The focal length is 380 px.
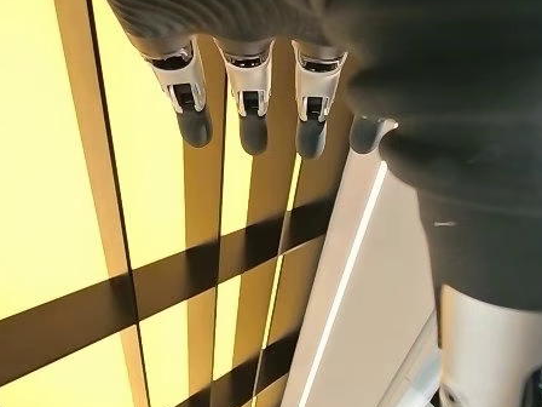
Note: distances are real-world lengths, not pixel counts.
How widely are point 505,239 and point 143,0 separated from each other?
0.269 ft

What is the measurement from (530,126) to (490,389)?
51 millimetres

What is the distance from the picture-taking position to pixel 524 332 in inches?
2.37

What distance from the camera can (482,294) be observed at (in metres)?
0.062

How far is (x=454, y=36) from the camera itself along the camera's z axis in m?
0.048

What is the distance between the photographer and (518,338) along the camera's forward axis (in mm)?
61

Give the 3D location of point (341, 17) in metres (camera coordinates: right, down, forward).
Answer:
(0.010, -0.027, 0.057)

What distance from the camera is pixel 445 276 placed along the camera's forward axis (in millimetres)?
68

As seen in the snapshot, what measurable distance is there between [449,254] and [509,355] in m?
0.021

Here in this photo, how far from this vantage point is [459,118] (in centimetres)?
5.4

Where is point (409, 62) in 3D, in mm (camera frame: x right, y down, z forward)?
(19, -19, 54)

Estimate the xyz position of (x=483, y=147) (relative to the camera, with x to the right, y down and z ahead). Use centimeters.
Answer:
(3.0, -0.8, 5.4)

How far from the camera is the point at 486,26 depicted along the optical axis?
0.154 ft

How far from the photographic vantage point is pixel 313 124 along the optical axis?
0.178m

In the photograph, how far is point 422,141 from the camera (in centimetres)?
6.1
